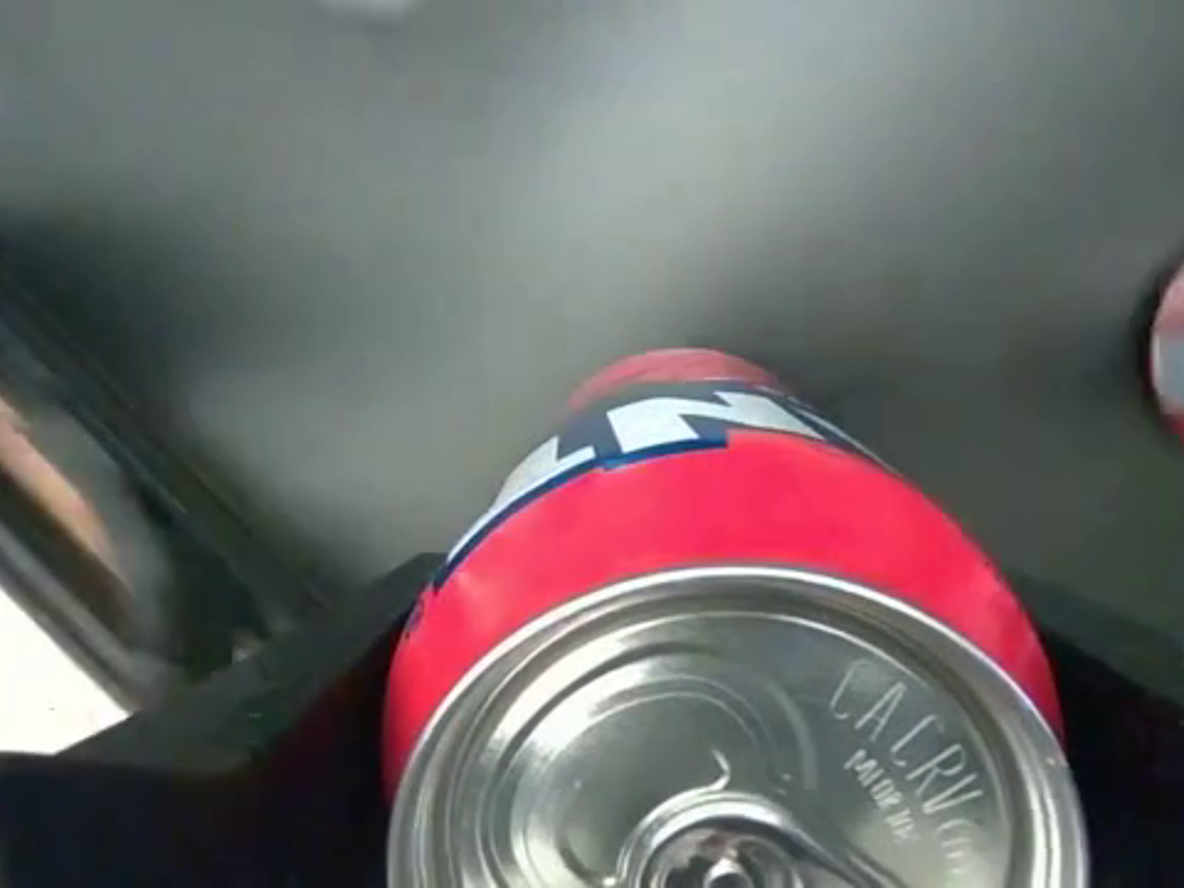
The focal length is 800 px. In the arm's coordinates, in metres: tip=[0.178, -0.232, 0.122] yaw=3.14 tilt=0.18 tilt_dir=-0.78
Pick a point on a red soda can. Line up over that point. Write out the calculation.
Red soda can: pixel (709, 516)
Where the gripper would land: (687, 590)
Offset right in the picture ≈ 0.003 m
Offset up in the picture ≈ 0.023 m
Picture right, in the arm's axes = (cos(yaw), sin(yaw)) = (cos(3.14), sin(3.14)) = (-1.000, 0.002)
Picture up, in the arm's axes = (-sin(yaw), cos(yaw)) = (-0.002, -1.000)
Move = offset right × picture right + offset up × picture up = 0.003 × (-1.000, 0.002) + 0.023 × (-0.002, -1.000) = (-0.003, -0.023) m
New position = tip + move = (0.178, -0.232) + (-0.003, -0.023) = (0.175, -0.255) m
Distance to move = √((-0.003)² + (-0.023)²) = 0.023 m
Lined up before moving (within 0.02 m)? 0.023 ≥ 0.02, so no
